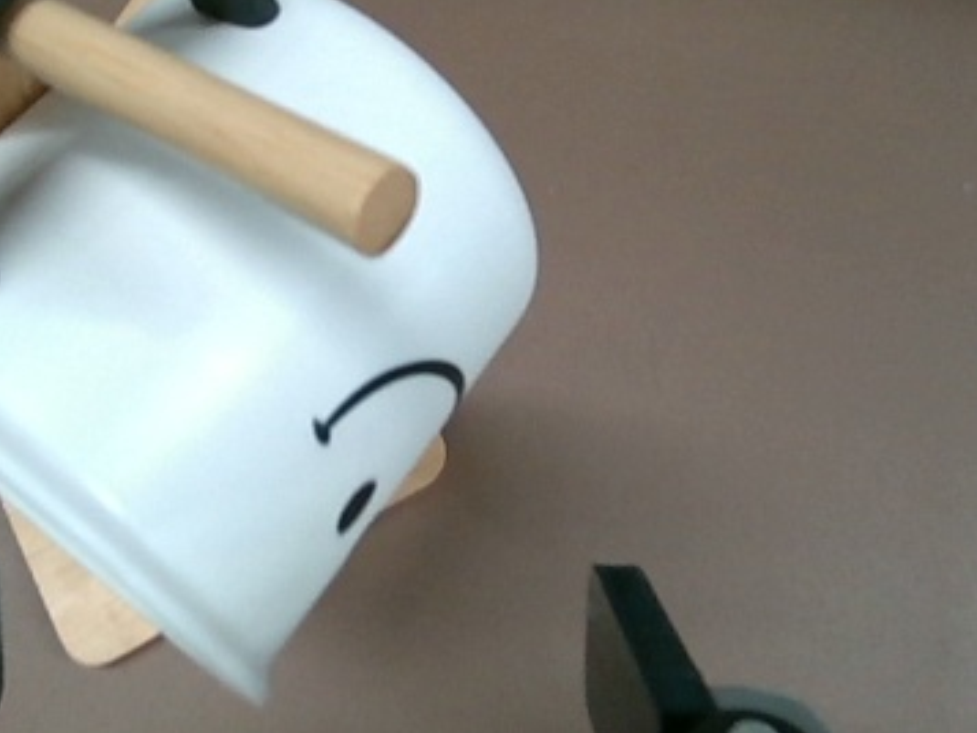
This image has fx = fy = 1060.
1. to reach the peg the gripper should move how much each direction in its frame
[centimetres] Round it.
The peg is 0cm to the left, 8cm up and 5cm back.
